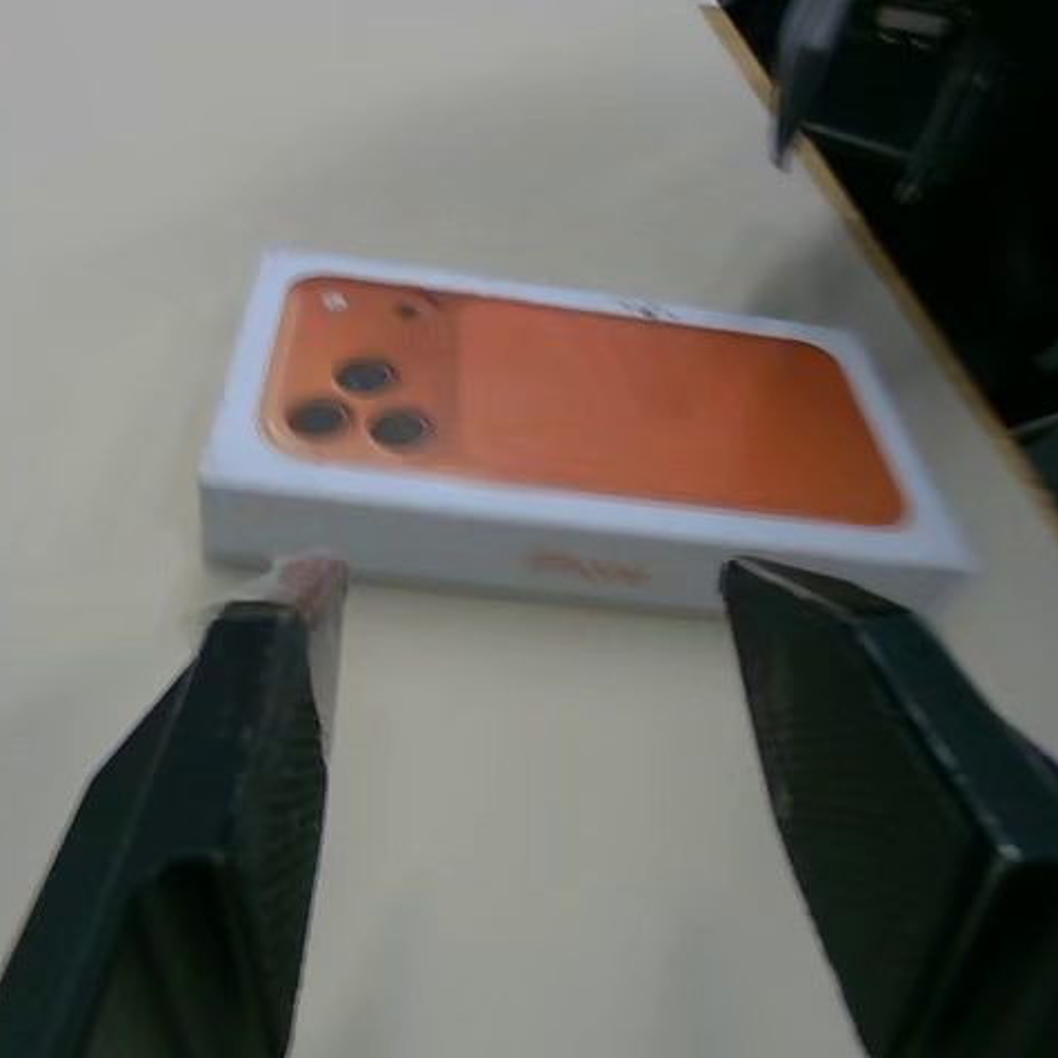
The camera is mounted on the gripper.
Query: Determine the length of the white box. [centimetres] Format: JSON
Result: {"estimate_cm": 17.3}
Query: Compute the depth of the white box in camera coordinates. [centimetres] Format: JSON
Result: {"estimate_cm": 18.7}
